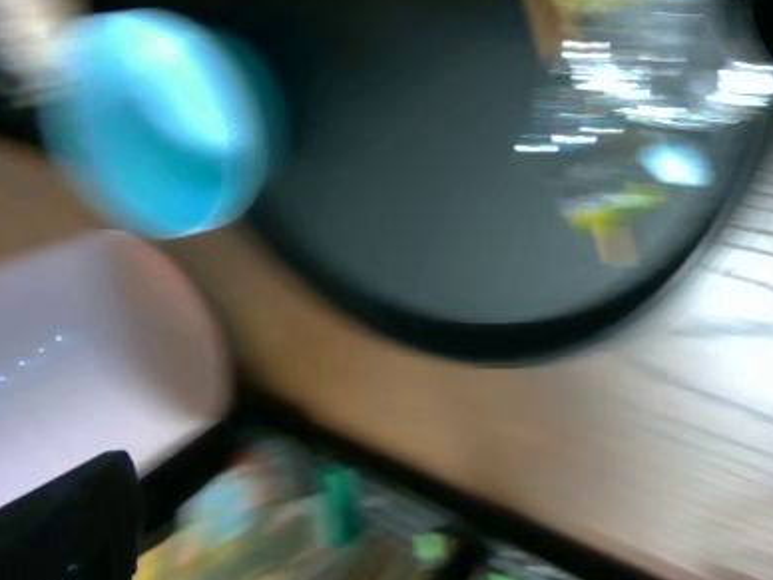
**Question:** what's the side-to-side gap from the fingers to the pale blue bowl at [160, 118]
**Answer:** left: 19 cm

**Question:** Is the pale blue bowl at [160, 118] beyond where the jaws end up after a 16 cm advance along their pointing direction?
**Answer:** yes

